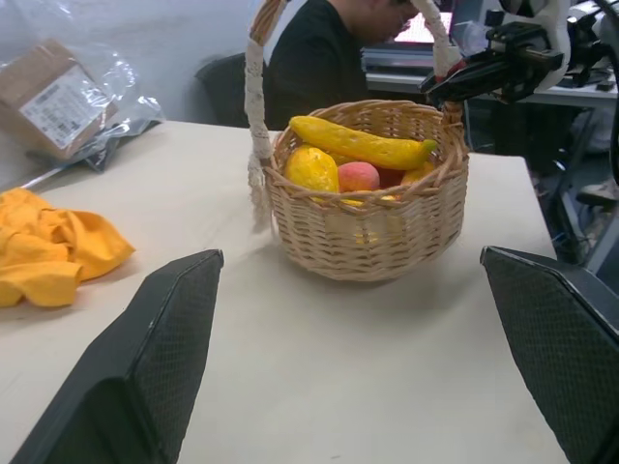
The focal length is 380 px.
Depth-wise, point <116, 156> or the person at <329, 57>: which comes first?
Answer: Point <116, 156>
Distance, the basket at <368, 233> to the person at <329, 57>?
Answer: 804 mm
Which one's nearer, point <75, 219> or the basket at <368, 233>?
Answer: The basket at <368, 233>
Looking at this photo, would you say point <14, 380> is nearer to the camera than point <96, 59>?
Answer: Yes
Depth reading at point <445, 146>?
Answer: 369 mm
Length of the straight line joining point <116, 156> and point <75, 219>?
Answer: 295 mm
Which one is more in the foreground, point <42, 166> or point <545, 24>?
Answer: Point <545, 24>
